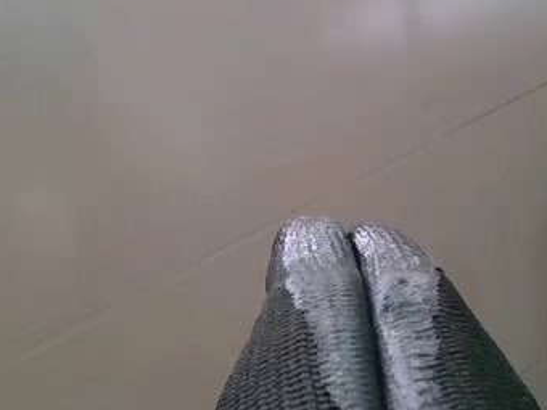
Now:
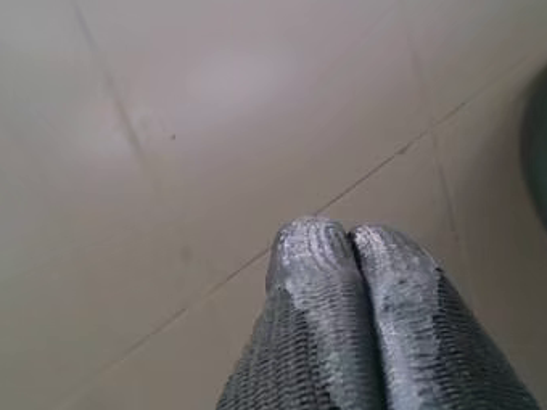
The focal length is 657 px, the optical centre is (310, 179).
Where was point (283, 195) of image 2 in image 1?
[512, 72]
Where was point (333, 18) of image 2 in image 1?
out of view
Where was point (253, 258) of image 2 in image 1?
[485, 113]
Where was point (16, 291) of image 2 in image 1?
[344, 100]
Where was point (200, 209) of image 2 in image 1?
[455, 70]
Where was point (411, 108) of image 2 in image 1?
out of view
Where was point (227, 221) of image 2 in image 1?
[472, 82]
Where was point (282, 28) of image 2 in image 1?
out of view
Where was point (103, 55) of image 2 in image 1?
out of view
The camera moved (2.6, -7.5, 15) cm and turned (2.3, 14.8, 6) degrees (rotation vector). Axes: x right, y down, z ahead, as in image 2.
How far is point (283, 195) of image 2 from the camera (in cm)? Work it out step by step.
In image 1: (512, 72)
Lens distortion: small
Without the rotation = (512, 72) rotated by (-2.3, -14.8, -6) degrees = (326, 92)
Disparity in y = 92 - 195 = -103 px
Pixels from centre = 92 - 179 = -87 px
Depth = (focal length × move down - pixels from centre × move ahead) / disparity = (657 × (-7.5) - (-87) × 15) / (-103) = (-4927.5 - (-1305)) / (-103) = -3622.5 / (-103) = 35.2 cm
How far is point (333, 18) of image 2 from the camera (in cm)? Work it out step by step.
In image 1: out of view, so can't triangulate
Depth ≈ 35.1 cm
